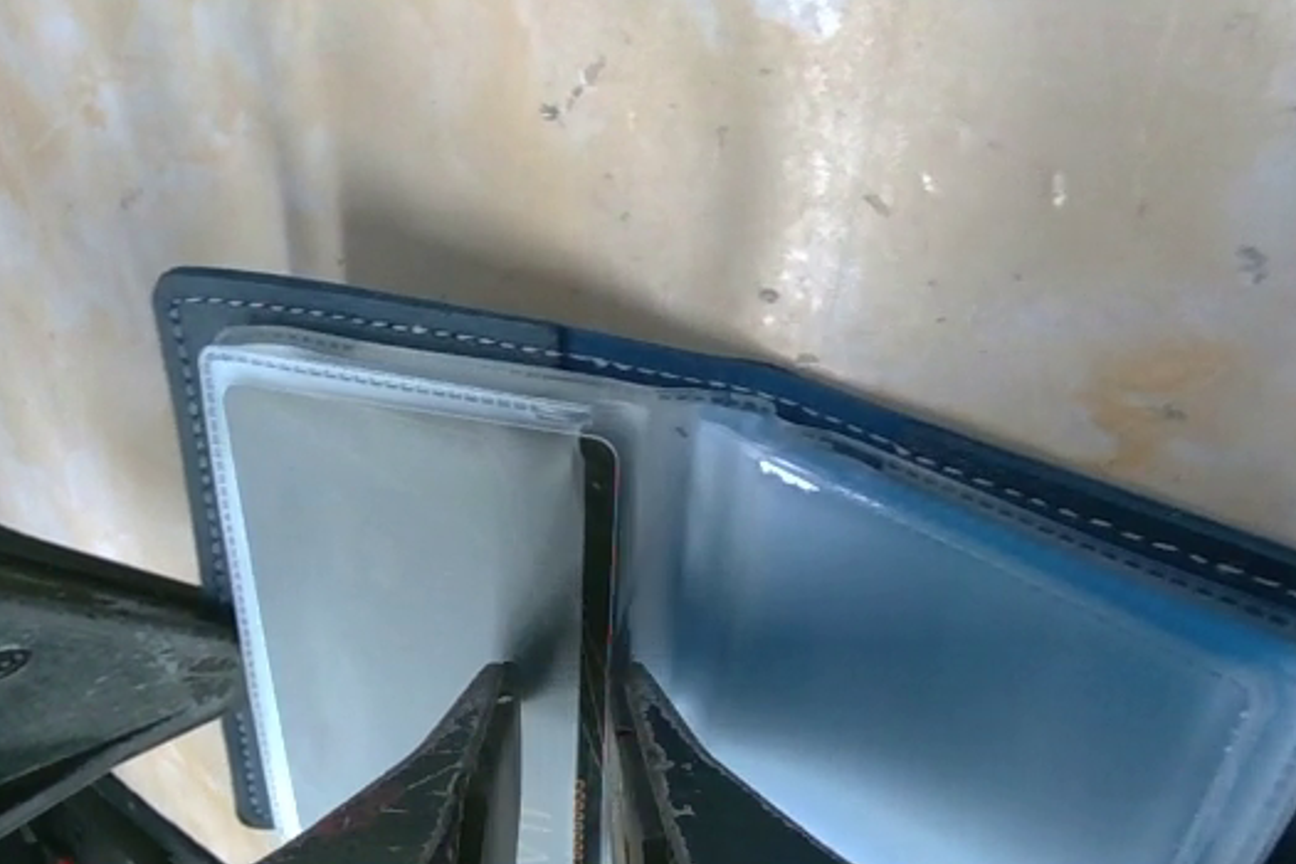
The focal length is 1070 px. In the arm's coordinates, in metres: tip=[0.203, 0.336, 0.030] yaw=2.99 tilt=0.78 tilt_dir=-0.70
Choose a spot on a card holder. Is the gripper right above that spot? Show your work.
Card holder: at (1010, 786)
Spot straight below the gripper: (564, 680)
Gap right in the picture ~ 0.058 m
Gap up in the picture ~ 0.009 m (measured parallel to the ground, though from here the point appears below the landing spot)
Picture right, in the arm's axes = (cos(yaw), sin(yaw)) = (cos(2.99), sin(2.99)) = (-0.989, 0.151)
Picture up, in the arm's axes = (-sin(yaw), cos(yaw)) = (-0.151, -0.989)
Move = gap right * picture right + gap up * picture up = 0.058 * (-0.989, 0.151) + 0.009 * (-0.151, -0.989) = (-0.059, 0.000) m
Goal = tip + move = (0.203, 0.336) + (-0.059, 0.000) = (0.144, 0.336) m
Distance to move = sqrt((-0.059)**2 + 0.000**2) = 0.059 m
Lined up (within 0.02 m)? 0.059 >= 0.02, so no
